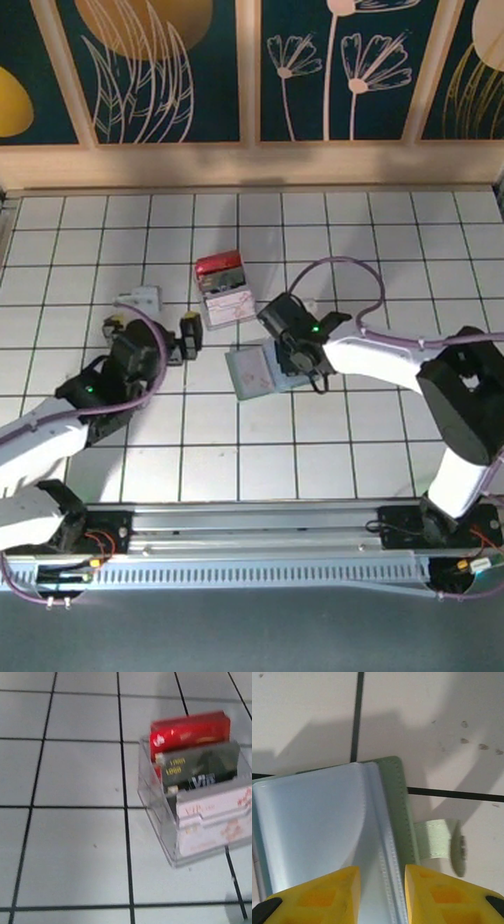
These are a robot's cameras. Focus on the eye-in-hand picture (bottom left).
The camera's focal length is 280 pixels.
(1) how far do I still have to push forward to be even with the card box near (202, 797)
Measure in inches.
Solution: 6.1in
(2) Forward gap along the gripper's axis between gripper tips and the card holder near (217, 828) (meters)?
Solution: 0.151m
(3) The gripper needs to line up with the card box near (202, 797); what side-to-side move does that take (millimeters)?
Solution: right by 68mm
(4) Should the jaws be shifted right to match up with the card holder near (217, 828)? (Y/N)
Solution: Y
